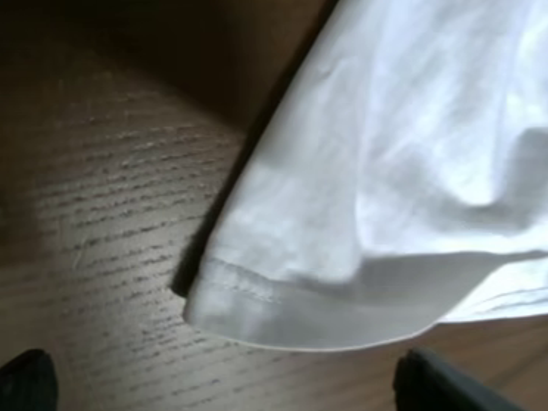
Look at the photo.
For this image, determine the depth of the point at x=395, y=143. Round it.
I'd say 15 cm.
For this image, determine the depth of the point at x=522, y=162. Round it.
I'd say 17 cm.
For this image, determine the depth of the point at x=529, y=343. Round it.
I'd say 23 cm.
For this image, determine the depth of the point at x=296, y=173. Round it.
I'd say 14 cm.
